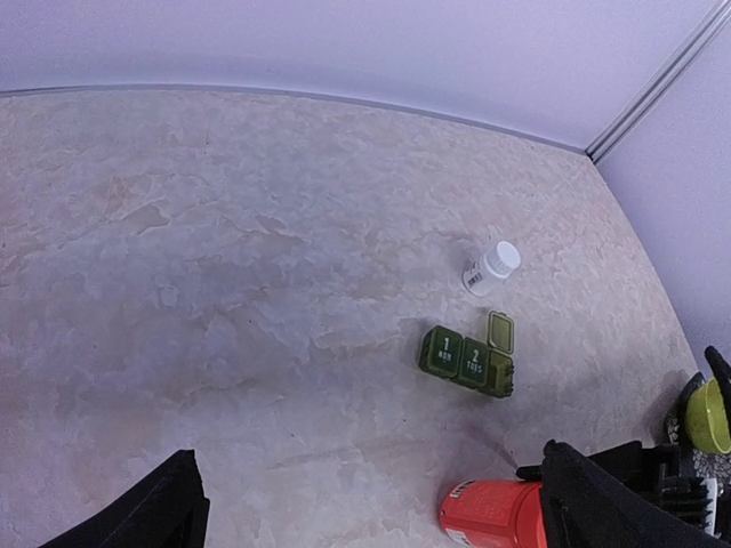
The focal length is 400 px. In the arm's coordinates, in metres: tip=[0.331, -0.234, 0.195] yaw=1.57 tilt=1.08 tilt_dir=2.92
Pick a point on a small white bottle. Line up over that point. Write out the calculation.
Small white bottle: at (493, 267)
Going straight down, the gripper lands at: (266, 494)
Offset right in the image ≈ 0.183 m
Offset up in the image ≈ 0.195 m
Image right, in the arm's axes = (cos(yaw), sin(yaw)) = (cos(1.57), sin(1.57)) = (0.001, 1.000)
Image up, in the arm's axes = (-sin(yaw), cos(yaw)) = (-1.000, 0.001)
Move = offset right × image right + offset up × image up = 0.183 × (0.001, 1.000) + 0.195 × (-1.000, 0.001) = (-0.195, 0.183) m
Goal = tip + move = (0.331, -0.234) + (-0.195, 0.183) = (0.136, -0.051) m
Distance to move = √((-0.195)² + 0.183²) = 0.267 m
Lined up already (within 0.02 m)? 0.267 ≥ 0.02, so no
